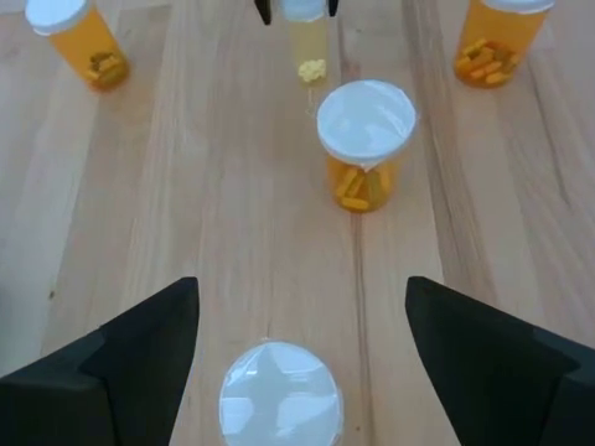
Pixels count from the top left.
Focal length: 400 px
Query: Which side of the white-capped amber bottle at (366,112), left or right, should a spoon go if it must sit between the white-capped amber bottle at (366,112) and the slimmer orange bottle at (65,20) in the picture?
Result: left
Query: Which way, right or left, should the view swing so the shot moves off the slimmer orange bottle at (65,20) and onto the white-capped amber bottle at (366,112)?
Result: right
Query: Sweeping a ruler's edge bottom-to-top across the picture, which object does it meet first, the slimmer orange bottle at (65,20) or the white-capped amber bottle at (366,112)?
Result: the white-capped amber bottle
